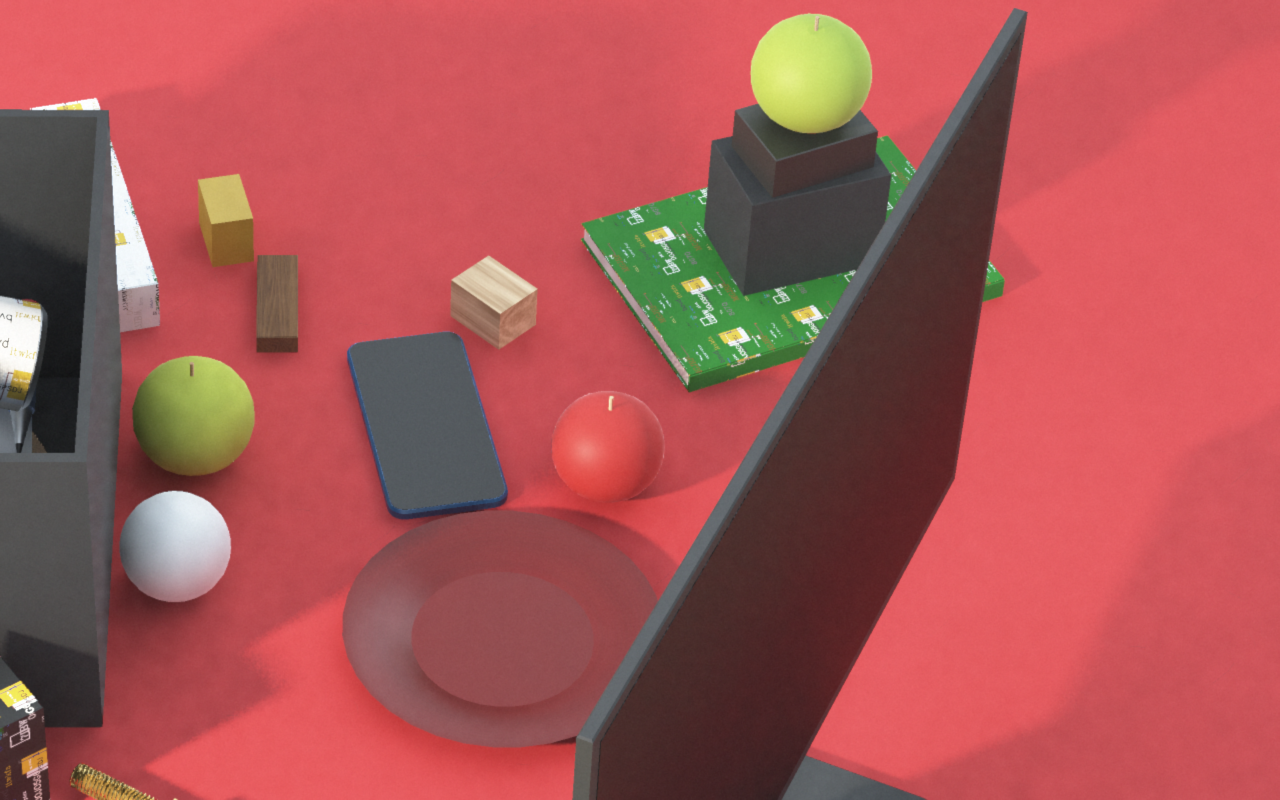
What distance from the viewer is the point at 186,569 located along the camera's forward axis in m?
2.338

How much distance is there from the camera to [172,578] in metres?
2.340

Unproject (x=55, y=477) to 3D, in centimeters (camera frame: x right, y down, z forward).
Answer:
(-32.1, 4.3, 216.0)

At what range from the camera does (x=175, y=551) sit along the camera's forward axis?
233.5 cm

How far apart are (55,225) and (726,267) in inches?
17.91

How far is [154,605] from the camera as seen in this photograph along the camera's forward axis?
2.378 meters

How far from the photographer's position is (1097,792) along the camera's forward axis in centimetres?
231.2

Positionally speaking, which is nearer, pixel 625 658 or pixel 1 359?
pixel 625 658

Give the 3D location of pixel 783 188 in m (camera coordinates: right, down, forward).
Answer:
(0.092, -0.136, 2.532)

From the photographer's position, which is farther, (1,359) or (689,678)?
(1,359)

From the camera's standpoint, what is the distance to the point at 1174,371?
2577mm

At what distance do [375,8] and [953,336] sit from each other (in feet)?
2.396

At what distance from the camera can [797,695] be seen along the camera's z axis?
2.129 meters

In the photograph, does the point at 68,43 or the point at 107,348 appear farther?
the point at 68,43

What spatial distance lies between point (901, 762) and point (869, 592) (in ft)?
0.461

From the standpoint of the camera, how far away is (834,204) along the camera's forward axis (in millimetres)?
2557

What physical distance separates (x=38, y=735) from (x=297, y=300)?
0.452 metres
